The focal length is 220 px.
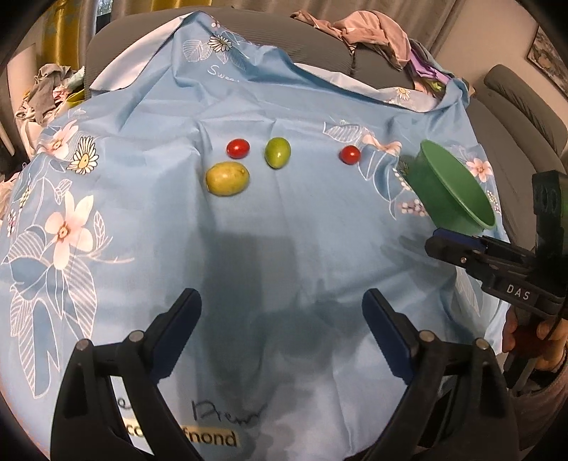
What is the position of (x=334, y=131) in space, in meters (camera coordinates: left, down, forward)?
(-0.080, -0.162, 0.320)

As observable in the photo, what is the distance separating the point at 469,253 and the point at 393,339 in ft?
0.387

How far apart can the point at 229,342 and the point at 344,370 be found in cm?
9.4

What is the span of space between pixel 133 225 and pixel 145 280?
59mm

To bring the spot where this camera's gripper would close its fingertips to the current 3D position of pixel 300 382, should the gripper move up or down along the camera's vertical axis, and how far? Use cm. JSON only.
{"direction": "down", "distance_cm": 7.6}

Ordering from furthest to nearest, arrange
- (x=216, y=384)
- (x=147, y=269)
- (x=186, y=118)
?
(x=186, y=118) → (x=147, y=269) → (x=216, y=384)

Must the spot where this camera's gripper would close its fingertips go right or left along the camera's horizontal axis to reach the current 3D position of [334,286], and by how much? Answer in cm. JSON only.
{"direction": "right", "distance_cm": 4.7}

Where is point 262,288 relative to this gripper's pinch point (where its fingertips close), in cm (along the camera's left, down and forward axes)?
(1.8, 1.2, 4.7)

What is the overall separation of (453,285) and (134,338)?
0.306 m

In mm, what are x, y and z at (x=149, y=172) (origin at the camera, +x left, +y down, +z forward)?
(148, -66, 200)

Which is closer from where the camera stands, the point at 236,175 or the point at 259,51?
the point at 236,175

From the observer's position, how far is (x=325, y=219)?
0.242m

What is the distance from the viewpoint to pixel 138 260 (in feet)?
0.518

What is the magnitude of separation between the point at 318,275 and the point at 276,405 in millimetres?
122

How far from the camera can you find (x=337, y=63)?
483 mm

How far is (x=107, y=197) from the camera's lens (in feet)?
0.568

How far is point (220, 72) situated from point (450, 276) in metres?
0.598

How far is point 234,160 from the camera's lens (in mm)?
258

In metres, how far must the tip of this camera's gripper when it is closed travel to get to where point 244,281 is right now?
0.057

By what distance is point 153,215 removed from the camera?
0.183 metres

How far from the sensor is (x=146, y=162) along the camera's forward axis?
19.7cm

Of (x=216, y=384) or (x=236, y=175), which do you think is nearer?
(x=216, y=384)

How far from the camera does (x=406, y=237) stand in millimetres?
258

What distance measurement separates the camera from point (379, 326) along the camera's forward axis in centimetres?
8.8

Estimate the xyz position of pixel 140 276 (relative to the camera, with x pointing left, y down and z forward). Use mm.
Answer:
(122, 37, 151)

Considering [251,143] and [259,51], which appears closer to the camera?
[251,143]

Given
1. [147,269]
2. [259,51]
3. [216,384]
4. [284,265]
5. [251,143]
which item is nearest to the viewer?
[216,384]
